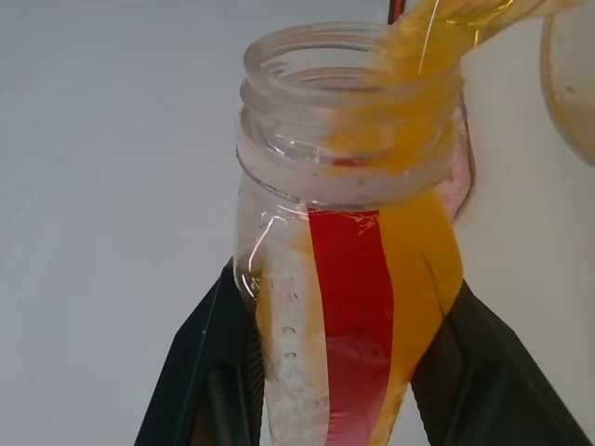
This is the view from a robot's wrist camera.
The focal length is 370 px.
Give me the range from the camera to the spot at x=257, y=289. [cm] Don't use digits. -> Seven centimetres
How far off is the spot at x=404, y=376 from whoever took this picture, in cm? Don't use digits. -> Seven centimetres
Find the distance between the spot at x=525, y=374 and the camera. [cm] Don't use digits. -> Six centimetres
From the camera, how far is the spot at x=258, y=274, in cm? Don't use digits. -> Seven centimetres
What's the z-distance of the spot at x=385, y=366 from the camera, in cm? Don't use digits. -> Seven centimetres
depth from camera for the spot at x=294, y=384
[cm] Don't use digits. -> Seven centimetres
